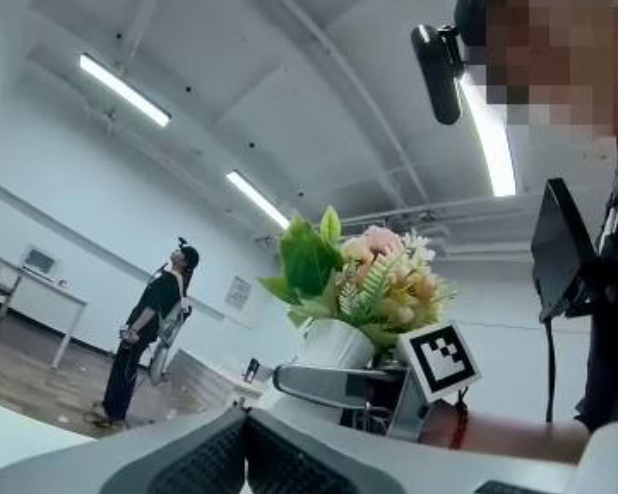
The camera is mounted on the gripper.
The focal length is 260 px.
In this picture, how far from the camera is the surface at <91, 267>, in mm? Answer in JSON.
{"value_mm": 2869}
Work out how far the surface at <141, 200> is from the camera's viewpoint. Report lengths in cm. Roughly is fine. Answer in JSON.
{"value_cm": 343}
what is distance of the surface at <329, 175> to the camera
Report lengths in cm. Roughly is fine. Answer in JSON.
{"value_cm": 358}
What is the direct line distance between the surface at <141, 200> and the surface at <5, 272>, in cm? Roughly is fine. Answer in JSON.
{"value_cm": 221}
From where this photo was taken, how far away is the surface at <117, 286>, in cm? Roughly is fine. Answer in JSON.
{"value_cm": 312}
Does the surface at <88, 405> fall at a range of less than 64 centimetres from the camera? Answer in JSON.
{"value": false}
